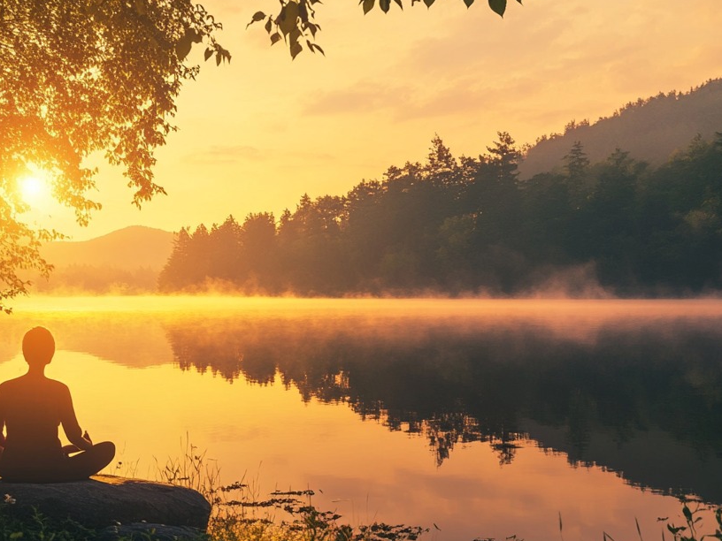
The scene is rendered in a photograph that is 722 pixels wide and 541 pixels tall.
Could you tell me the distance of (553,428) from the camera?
77.5 feet

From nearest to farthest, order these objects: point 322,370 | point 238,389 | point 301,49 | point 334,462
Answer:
point 301,49 → point 334,462 → point 238,389 → point 322,370

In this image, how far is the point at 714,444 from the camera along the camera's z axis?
2155 cm

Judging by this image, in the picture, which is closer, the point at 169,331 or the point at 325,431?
the point at 325,431

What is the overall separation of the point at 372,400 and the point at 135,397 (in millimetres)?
9164

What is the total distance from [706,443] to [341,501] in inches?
462

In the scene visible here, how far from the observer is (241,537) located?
1025 centimetres

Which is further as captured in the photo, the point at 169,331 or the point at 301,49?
the point at 169,331

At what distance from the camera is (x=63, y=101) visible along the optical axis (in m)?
15.8

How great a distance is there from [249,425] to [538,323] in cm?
5007

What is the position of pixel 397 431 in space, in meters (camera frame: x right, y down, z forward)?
(1.03, 4.81, 22.37)

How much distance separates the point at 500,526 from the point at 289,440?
8113 mm

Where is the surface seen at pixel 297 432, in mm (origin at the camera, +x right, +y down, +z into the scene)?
(-1911, 4828, 21923)

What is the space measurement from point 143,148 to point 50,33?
3.32m

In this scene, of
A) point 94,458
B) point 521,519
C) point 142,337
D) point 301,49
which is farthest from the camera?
point 142,337

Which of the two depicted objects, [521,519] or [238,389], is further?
[238,389]

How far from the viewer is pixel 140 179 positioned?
17.3 metres

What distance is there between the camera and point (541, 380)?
108ft

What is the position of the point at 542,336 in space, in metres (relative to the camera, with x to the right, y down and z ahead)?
(12.61, 4.67, 54.64)

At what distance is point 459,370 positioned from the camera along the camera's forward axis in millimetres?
35779

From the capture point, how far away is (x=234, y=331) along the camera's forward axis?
63.0 meters

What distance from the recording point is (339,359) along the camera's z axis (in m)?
40.5

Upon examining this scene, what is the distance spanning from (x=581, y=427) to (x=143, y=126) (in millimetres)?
15957
